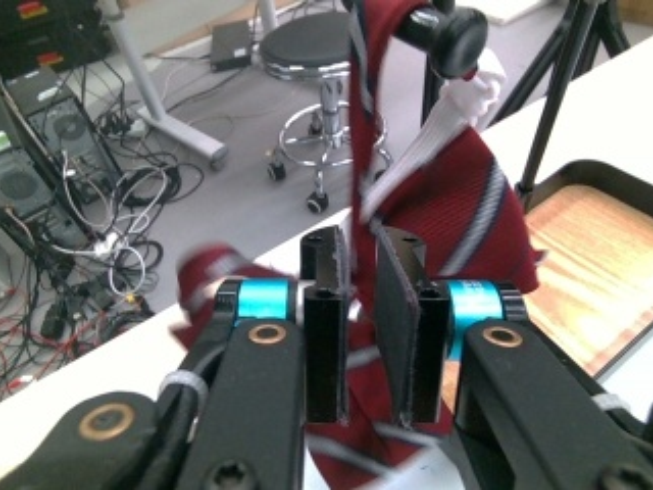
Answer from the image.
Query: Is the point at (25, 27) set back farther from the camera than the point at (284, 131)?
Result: yes
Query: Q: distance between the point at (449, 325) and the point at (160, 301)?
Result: approximately 1.21m
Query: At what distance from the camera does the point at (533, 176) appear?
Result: approximately 0.27m
